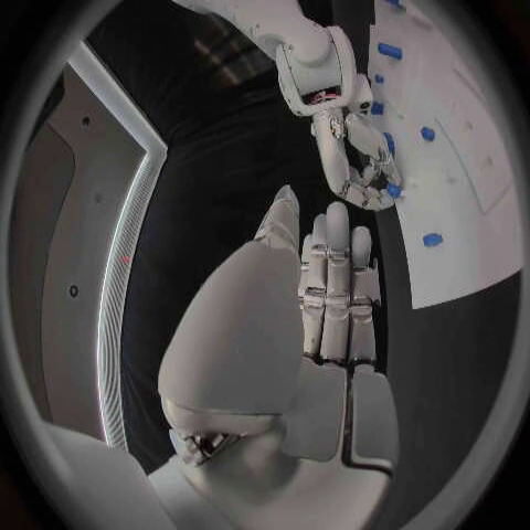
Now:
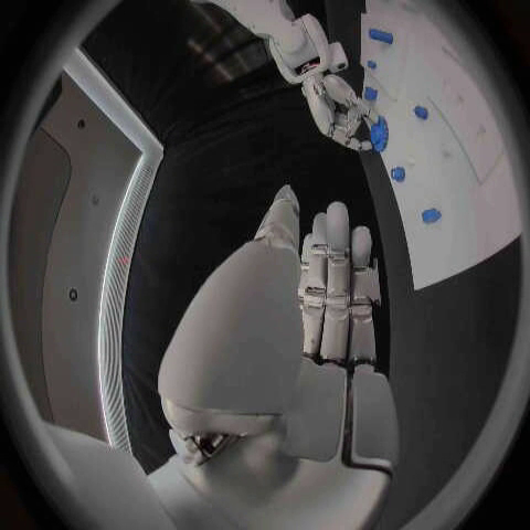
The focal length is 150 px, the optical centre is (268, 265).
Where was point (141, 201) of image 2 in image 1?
[144, 200]
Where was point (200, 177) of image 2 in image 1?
[203, 179]
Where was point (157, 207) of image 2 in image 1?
[159, 207]
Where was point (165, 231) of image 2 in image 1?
[167, 232]
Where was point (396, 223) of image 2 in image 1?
[397, 236]
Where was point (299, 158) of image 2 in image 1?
[302, 165]
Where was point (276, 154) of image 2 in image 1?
[279, 159]
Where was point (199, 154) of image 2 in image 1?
[202, 156]
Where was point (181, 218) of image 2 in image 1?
[183, 219]
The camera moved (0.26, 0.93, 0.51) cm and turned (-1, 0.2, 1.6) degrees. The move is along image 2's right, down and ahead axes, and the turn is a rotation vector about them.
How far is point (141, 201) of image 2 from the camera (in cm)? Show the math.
Match in image 1: (144, 200)
Lens distortion: too large to triangulate
Depth by eye ~ 122.2 cm
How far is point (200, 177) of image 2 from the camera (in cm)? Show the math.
Match in image 1: (203, 179)
Lens distortion: too large to triangulate
Depth by eye ~ 98.2 cm
